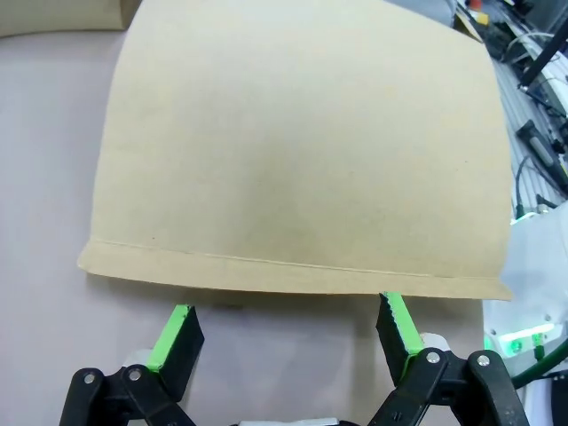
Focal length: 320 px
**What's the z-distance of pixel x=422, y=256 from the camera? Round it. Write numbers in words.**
Fifteen centimetres

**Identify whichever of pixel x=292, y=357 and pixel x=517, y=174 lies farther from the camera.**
Pixel x=517, y=174

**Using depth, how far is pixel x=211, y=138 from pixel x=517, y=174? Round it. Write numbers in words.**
Sixty centimetres

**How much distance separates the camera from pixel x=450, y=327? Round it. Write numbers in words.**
Eighteen centimetres

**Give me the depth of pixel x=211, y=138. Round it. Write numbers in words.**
Fourteen centimetres

